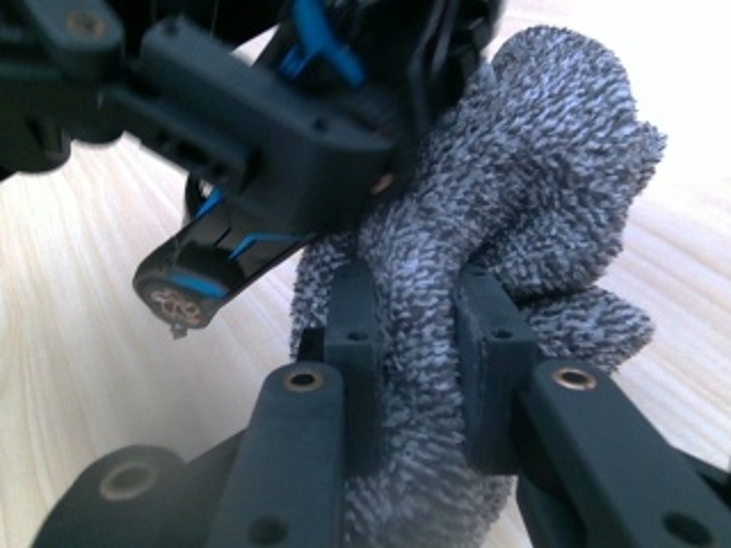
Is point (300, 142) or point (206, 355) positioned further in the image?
point (206, 355)

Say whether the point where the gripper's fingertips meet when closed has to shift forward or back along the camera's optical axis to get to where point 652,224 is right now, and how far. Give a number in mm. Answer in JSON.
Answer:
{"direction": "forward", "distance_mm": 121}

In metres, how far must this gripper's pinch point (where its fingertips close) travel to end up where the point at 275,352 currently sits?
0.143

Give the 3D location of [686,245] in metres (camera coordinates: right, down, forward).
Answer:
(0.144, -0.013, 0.222)

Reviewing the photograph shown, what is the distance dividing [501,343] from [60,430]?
0.828 feet

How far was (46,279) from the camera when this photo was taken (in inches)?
12.77

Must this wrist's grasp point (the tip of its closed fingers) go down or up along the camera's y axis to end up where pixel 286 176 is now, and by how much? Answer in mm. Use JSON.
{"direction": "up", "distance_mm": 22}

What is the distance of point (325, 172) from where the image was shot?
7.7 cm

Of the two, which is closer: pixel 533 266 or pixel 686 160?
pixel 533 266

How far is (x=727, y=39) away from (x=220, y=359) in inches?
13.98

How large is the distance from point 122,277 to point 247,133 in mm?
266

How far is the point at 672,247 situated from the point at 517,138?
179 millimetres

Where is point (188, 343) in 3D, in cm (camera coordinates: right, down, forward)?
(-9.2, 3.6, 25.9)

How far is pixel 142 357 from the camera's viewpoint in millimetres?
261

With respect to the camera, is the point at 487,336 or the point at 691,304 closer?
the point at 487,336

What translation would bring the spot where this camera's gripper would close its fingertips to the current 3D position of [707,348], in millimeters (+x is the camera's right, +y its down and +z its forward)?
(124, 22, 79)

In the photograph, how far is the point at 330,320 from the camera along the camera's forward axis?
0.079 metres

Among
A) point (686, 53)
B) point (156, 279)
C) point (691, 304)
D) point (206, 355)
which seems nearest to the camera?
point (156, 279)

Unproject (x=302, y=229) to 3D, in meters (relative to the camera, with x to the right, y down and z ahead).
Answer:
(-0.011, -0.008, 0.089)

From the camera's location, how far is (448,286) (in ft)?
0.290

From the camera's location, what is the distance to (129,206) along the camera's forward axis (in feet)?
1.159

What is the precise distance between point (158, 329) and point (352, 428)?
226mm

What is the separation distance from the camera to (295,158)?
77mm

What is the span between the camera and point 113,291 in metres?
0.300

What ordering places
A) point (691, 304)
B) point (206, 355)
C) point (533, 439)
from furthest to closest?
point (206, 355) → point (691, 304) → point (533, 439)

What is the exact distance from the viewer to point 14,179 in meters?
0.423
